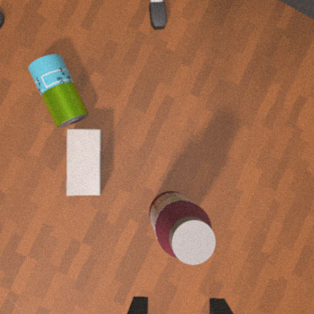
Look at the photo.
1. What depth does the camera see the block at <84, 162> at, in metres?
The block at <84, 162> sits 0.279 m from the camera.
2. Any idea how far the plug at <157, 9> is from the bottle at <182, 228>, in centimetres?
The estimated distance from the bottle at <182, 228> to the plug at <157, 9> is 21.9 cm.
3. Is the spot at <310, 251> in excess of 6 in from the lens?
Yep.
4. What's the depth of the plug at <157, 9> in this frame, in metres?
Seen from the camera, the plug at <157, 9> lies at a depth of 0.303 m.
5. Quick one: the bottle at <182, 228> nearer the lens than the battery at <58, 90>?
Yep.
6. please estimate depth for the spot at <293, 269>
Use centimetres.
The spot at <293, 269> appears at a camera distance of 33.1 cm.
